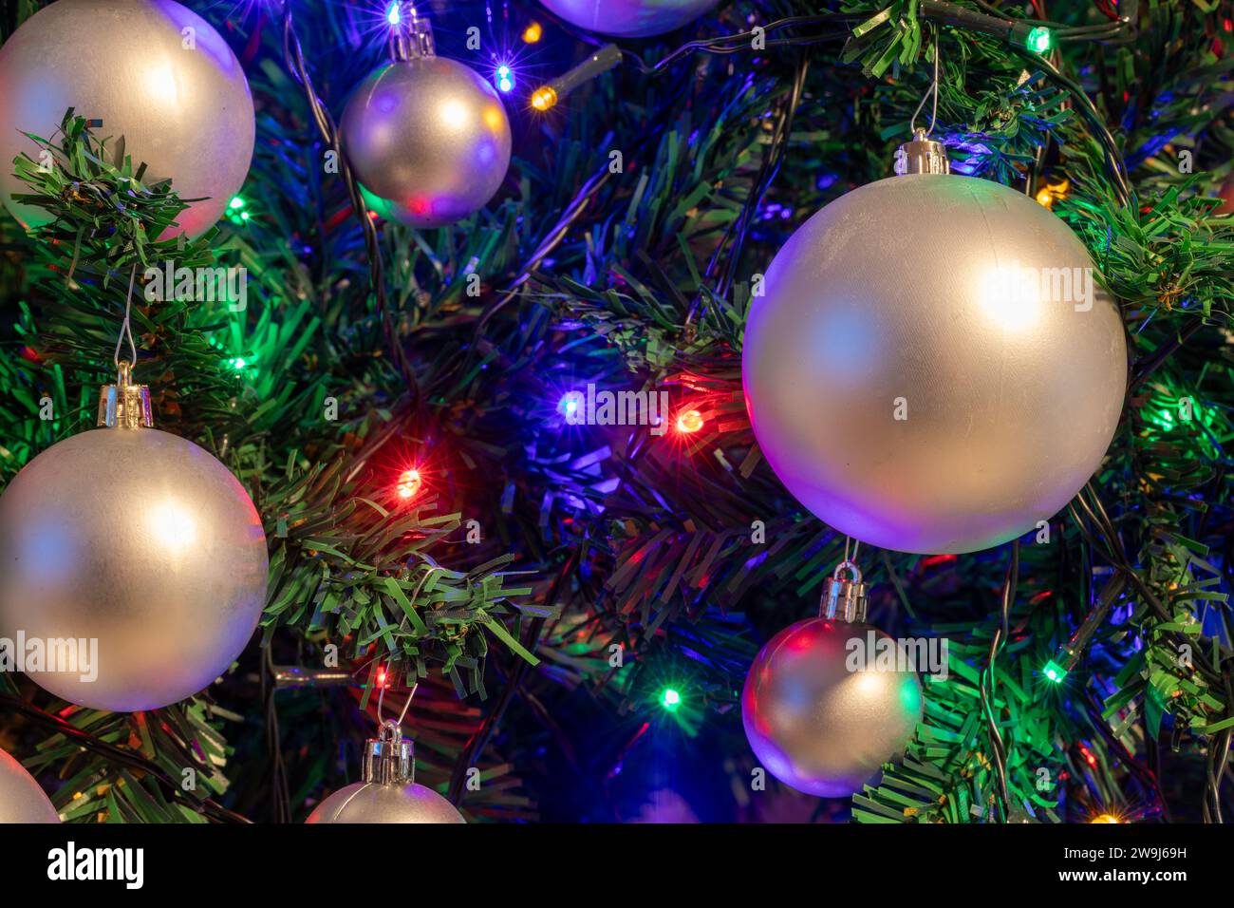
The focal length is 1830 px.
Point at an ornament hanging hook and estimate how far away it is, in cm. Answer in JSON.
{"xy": [921, 139], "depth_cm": 41.0}
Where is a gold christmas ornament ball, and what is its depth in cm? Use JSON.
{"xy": [934, 366], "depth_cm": 36.6}
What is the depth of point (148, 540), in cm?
38.0
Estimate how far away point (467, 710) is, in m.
0.49
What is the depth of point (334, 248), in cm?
51.9
